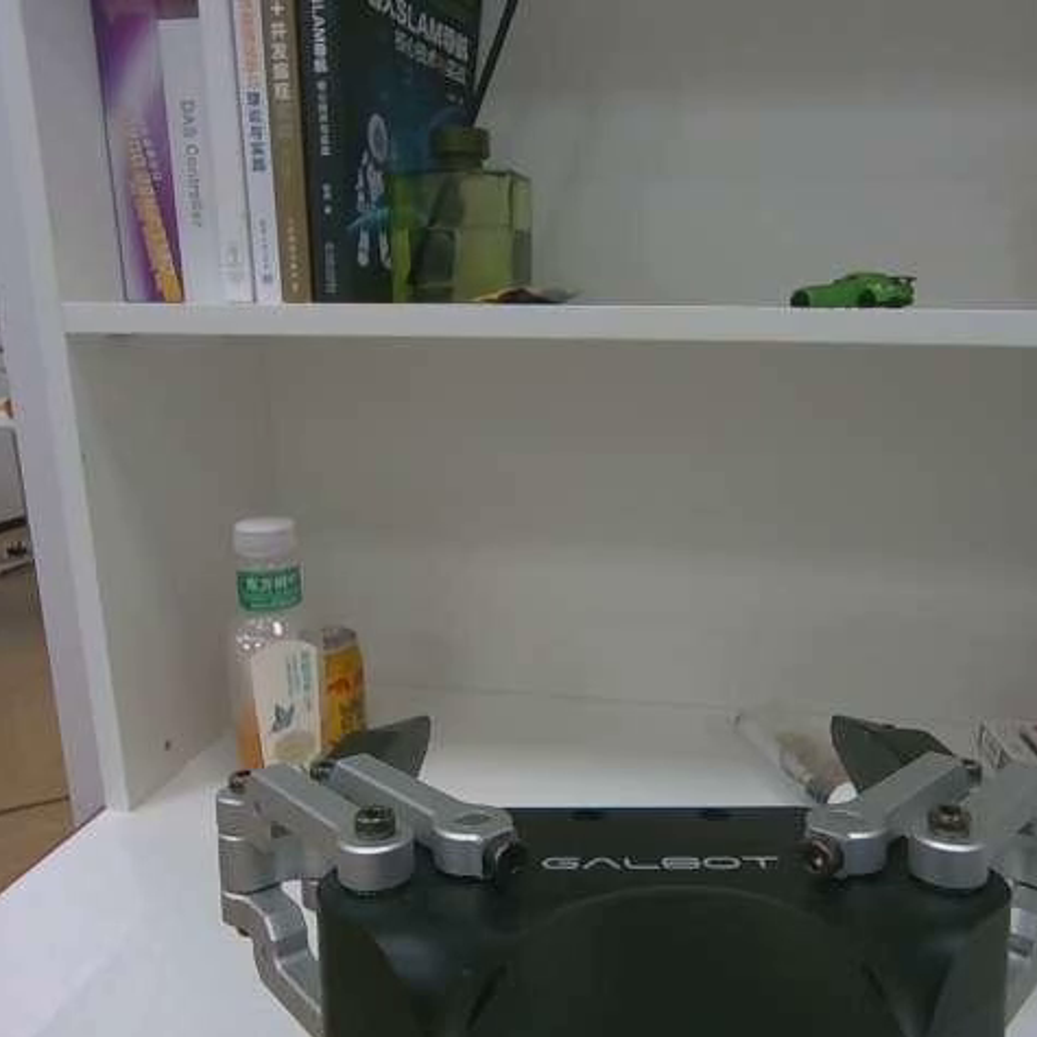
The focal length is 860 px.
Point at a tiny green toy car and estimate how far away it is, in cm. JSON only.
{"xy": [859, 289], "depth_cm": 54.7}
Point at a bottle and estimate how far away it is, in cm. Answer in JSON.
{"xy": [276, 693], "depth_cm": 57.3}
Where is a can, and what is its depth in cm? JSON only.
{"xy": [346, 677], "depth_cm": 66.6}
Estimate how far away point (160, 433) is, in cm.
61.4
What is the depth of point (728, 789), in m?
0.639
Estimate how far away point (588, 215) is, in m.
0.687
